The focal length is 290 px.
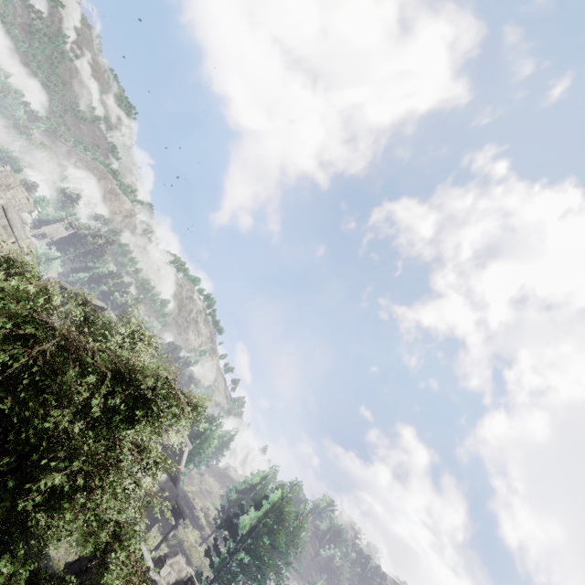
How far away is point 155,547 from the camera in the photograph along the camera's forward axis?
22.7 meters

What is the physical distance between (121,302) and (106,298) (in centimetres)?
330

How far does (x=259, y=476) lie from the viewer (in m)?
39.3

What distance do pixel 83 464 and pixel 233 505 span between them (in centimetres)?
4051

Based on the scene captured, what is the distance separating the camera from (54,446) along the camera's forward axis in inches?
207

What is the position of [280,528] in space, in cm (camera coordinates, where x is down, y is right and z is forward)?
(1776, -93, 2198)

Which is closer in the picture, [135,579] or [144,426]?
[135,579]

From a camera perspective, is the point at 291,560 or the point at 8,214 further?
the point at 291,560

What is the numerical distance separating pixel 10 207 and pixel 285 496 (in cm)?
2704

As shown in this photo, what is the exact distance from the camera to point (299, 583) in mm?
69625

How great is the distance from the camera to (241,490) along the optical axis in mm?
37906

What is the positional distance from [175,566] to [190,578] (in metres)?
1.07

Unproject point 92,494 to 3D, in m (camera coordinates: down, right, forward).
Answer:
(3.33, -3.30, 4.83)

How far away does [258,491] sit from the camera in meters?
38.9

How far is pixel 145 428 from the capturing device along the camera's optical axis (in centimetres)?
687

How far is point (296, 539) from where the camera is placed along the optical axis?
28.9 meters

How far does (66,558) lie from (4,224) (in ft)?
56.2

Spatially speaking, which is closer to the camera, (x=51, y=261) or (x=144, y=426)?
(x=144, y=426)

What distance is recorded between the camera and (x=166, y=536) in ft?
75.9

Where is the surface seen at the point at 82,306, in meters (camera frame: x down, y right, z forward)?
(0.44, -6.54, 9.12)

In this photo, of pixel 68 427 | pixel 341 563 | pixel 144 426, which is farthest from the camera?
pixel 341 563

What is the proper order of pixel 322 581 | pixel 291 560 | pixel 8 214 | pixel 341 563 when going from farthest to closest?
1. pixel 341 563
2. pixel 322 581
3. pixel 291 560
4. pixel 8 214

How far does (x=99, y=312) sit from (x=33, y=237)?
82905 millimetres
